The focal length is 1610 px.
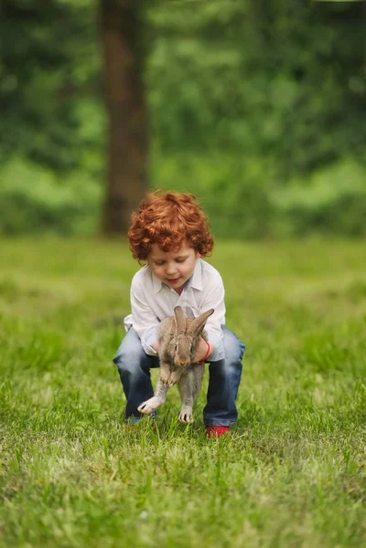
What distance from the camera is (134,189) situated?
33687 mm

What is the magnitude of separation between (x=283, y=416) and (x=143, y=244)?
144 centimetres

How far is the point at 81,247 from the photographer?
29.5 m

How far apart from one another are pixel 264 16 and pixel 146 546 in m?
27.8

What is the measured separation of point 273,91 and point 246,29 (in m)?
9.74

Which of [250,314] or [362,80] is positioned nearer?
[250,314]

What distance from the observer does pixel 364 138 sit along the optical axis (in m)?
32.3

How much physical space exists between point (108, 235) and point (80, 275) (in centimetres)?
1231

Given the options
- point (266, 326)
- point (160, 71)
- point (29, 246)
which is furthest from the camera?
point (160, 71)

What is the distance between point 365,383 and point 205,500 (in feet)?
14.3

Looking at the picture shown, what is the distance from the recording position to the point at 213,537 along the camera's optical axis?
17.3ft

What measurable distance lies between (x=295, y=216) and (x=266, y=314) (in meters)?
37.0

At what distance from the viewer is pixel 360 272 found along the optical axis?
21.9 meters

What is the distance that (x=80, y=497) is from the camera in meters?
5.89

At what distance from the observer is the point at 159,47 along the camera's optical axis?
42969 millimetres

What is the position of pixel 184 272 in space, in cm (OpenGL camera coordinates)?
(1, 1, -770)

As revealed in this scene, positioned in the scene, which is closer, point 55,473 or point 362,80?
point 55,473

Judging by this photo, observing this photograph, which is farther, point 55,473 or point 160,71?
point 160,71

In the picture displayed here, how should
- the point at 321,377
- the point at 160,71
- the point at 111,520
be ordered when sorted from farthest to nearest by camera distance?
the point at 160,71 → the point at 321,377 → the point at 111,520

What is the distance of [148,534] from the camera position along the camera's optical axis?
5285 mm

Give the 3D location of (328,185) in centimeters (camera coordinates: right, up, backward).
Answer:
(444, 269, -4906)

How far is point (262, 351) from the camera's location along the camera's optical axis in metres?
12.2

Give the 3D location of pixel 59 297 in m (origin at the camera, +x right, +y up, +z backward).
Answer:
(-1.34, -0.25, -17.42)
